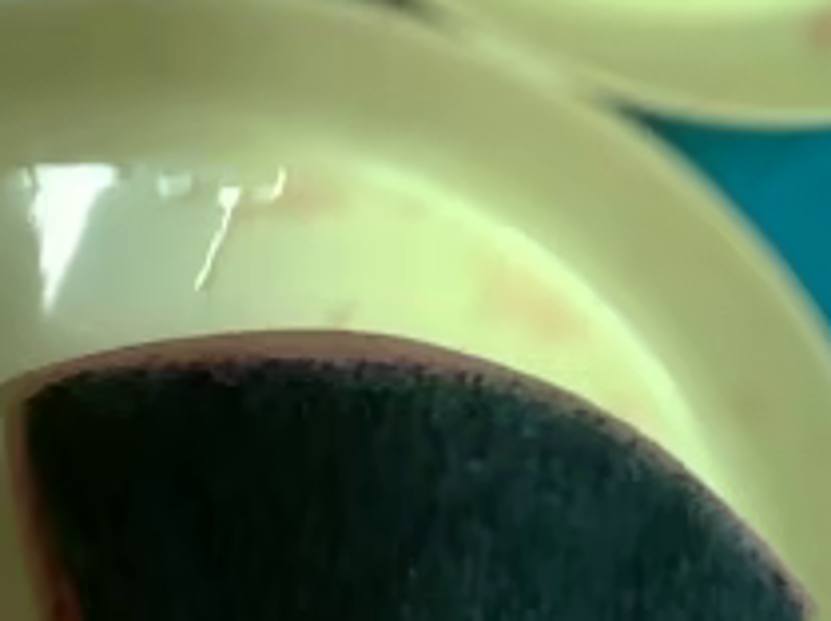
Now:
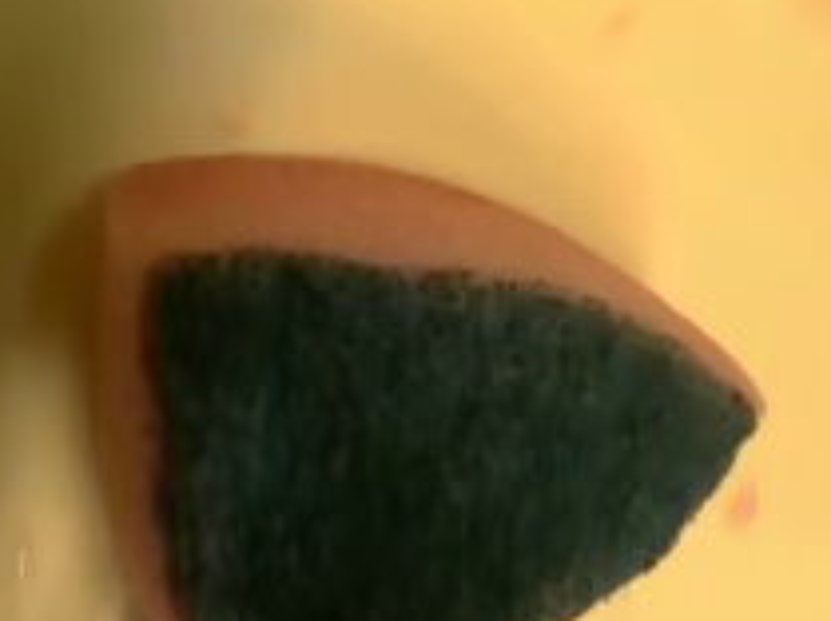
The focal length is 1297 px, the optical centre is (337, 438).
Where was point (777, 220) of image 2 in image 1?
hidden
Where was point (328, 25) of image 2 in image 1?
[137, 316]
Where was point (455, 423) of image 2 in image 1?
moved
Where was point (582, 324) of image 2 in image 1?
moved
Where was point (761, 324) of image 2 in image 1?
hidden
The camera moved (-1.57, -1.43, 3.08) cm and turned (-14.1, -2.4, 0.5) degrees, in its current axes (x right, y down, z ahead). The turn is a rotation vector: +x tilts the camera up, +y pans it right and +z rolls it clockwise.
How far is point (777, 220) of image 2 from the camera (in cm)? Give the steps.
Match in image 1: hidden, so can't triangulate
Estimated depth: about 12.4 cm
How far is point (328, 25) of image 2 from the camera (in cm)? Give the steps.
Match in image 1: (137, 316)
Lens distortion: small
Without the rotation = (137, 316) rotated by (14.1, 2.4, -0.5) degrees = (180, -17)
Shift in x = 180 - 328 = -148 px
Pixels from centre = 180 - 337 = -157 px
Depth = (focal length * move right - pixels from centre * move ahead) / shift = (1297 * (-1.57) - (-157) * 3.08) / (-148) = (-2036.29 - (-483.56)) / (-148) = -1552.73 / (-148) = 10.5 cm
